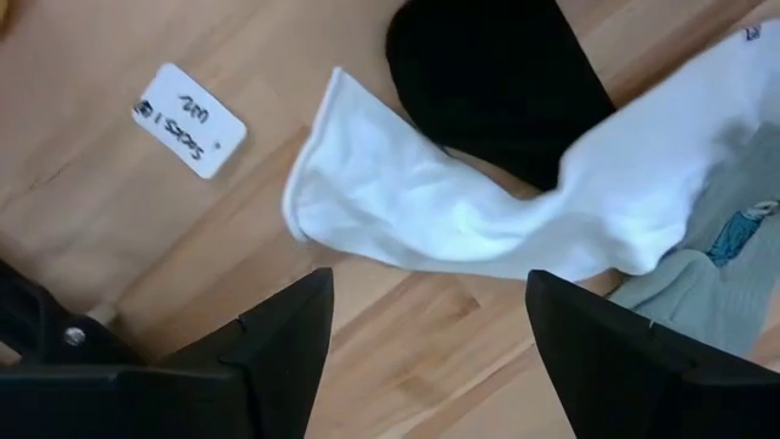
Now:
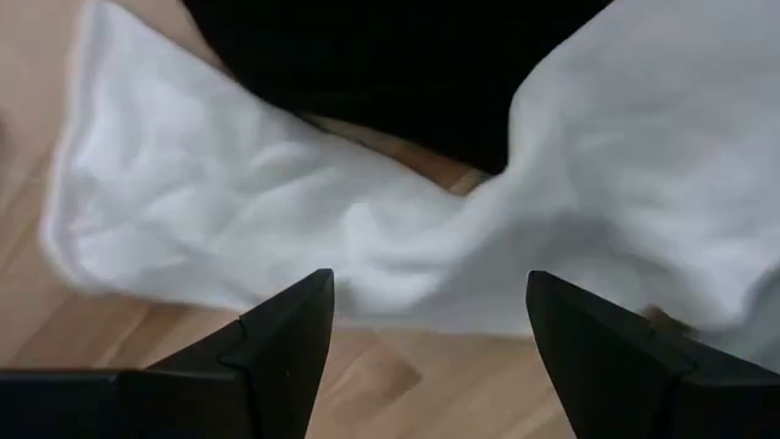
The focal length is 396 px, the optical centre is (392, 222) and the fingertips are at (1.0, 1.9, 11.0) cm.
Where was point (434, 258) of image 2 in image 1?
[508, 234]
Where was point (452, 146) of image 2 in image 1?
[522, 174]
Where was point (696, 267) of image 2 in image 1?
[637, 244]
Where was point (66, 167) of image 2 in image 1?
[303, 164]
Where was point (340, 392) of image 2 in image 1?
[430, 313]
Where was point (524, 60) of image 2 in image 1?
[572, 129]
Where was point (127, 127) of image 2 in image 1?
[344, 143]
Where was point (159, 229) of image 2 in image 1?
[348, 205]
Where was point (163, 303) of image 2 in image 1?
[336, 250]
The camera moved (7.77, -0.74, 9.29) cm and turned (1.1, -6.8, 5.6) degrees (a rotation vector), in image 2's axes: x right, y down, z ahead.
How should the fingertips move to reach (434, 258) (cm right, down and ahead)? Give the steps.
Match in image 1: (508, 234)
Lens distortion: small
Without the rotation = (508, 234) rotated by (-1.1, 6.8, -5.6) degrees = (562, 228)
Shift in x = 562 - 434 = 128 px
Pixels from centre = 562 - 392 = 170 px
Depth = (focal length × move right - pixels from centre × move ahead) / shift = (396 × 7.77 - 170 × 9.29) / 128 = (3076.92 - 1579.3) / 128 = 1497.62 / 128 = 11.7 cm
Right of the camera = (x - centre x) × depth / focal length = (434 - 392) × 11.7 / 396 = 1.2 cm
Down from the camera = (y - centre y) × depth / focal length = (258 - 222) × 11.7 / 396 = 1.1 cm
From the fingertips = (right, down, depth) - fingertips = (1.2, 1.1, 11.7) - (1.0, 1.9, 11.0) = (0.2, -0.8, 0.7) cm
Between the fingers? maybe
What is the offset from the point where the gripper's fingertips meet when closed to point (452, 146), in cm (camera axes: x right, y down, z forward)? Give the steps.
Match in image 1: (522, 174)
Lens distortion: small
Without the rotation = (522, 174) rotated by (-1.1, 6.8, -5.6) degrees = (571, 164)
Shift in x = 571 - 452 = 119 px
Pixels from centre = 571 - 392 = 179 px
Depth = (focal length × move right - pixels from centre × move ahead) / shift = (396 × 7.77 - 179 × 9.29) / 119 = (3076.92 - 1662.91) / 119 = 1414.01 / 119 = 11.9 cm
Right of the camera = (x - centre x) × depth / focal length = (452 - 392) × 11.9 / 396 = 1.8 cm
Down from the camera = (y - centre y) × depth / focal length = (146 - 222) × 11.9 / 396 = -2.3 cm
From the fingertips = (right, down, depth) - fingertips = (1.8, -2.3, 11.9) - (1.0, 1.9, 11.0) = (0.8, -4.2, 0.9) cm
Between the fingers? no
